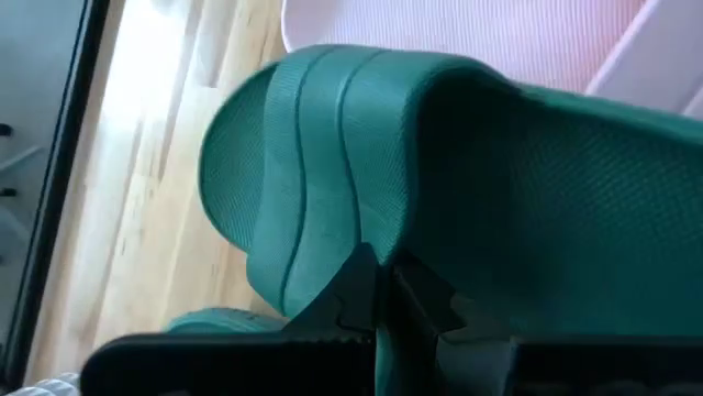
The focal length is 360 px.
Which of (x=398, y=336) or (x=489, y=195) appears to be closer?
(x=398, y=336)

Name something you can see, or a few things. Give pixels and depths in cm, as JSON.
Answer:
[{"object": "ribbed strap", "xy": [320, 235], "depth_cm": 11.7}]

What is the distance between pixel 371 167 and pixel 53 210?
19.23 inches

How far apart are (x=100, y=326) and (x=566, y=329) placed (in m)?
0.471

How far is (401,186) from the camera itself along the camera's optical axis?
8.9cm

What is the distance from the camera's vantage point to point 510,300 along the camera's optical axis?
122 millimetres

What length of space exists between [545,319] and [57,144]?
1.706 feet

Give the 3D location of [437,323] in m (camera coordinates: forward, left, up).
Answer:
(0.061, -0.014, -0.021)

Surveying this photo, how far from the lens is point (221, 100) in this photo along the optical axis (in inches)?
14.63

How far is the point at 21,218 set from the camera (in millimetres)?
1632

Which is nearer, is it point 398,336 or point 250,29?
point 398,336

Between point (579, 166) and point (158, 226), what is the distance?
1.307 feet

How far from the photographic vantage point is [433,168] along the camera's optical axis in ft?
0.389

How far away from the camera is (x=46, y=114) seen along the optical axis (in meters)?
1.661

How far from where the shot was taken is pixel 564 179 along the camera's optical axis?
0.355 ft

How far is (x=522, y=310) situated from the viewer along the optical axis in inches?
4.79

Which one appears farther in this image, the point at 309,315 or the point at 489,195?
the point at 489,195

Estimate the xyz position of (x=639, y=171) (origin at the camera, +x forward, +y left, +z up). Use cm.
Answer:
(9.9, -8.0, 0.8)
